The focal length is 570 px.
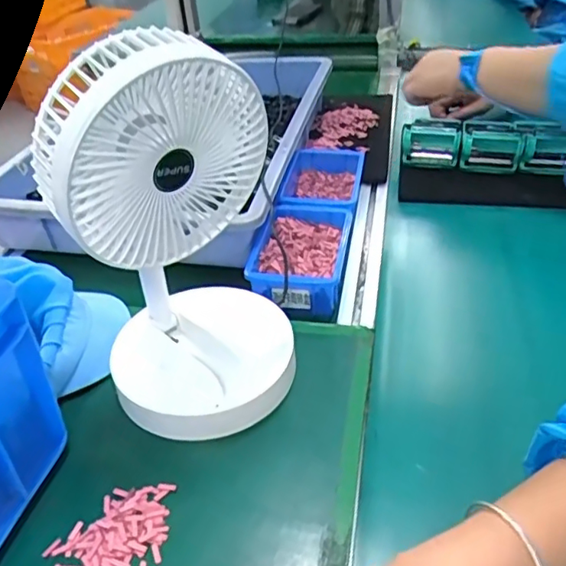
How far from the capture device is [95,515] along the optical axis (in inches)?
16.17

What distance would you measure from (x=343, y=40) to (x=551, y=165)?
0.555 metres

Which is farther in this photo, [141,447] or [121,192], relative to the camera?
[141,447]

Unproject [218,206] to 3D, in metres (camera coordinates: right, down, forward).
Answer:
(-0.050, -0.059, 0.444)

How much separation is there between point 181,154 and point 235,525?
257 mm

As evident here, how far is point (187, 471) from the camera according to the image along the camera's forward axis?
0.430 m

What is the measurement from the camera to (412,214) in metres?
0.764

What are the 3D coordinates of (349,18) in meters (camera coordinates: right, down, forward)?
(0.130, -0.520, 1.121)

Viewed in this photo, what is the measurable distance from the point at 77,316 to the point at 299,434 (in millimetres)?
231

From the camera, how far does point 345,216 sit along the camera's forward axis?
2.145 feet

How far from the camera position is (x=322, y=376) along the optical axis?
49.3 cm

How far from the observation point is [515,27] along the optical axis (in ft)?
3.784

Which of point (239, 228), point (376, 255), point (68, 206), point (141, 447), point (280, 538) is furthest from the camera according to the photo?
point (376, 255)

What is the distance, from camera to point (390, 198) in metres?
0.761

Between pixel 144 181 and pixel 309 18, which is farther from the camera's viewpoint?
pixel 309 18

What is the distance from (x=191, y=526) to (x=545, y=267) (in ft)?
1.929

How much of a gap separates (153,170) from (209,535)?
25.0cm

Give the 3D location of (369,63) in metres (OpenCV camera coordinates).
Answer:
(0.173, -0.438, 1.135)

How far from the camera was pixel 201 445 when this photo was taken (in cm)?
44.7

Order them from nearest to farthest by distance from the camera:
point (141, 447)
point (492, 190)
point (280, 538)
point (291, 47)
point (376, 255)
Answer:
point (280, 538), point (141, 447), point (376, 255), point (492, 190), point (291, 47)

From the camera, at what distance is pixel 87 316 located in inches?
20.89

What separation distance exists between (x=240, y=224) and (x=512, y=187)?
39.6 cm

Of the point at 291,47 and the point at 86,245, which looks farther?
the point at 291,47
